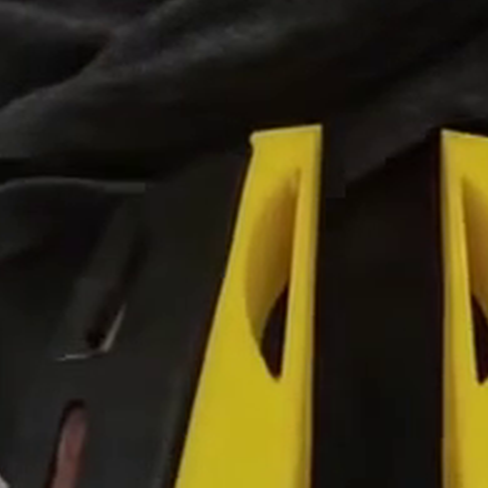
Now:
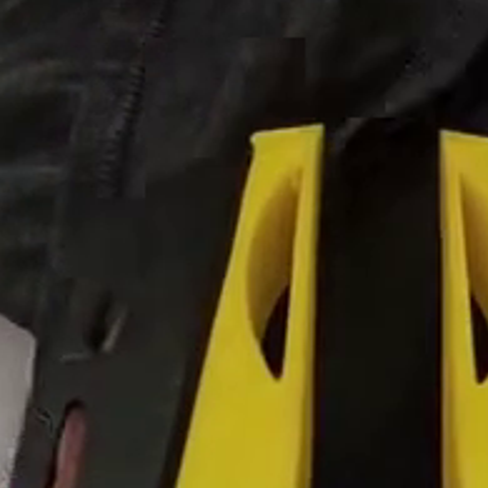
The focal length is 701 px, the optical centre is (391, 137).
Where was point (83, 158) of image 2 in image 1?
out of view
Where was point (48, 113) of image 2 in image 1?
out of view
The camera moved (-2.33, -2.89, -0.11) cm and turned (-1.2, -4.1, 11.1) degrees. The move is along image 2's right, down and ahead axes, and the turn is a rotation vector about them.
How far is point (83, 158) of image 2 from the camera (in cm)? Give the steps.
Same point in image 1: out of view, so can't triangulate
Depth: about 19.0 cm
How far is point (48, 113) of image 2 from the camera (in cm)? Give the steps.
Same point in image 1: out of view, so can't triangulate
Depth: about 18.9 cm
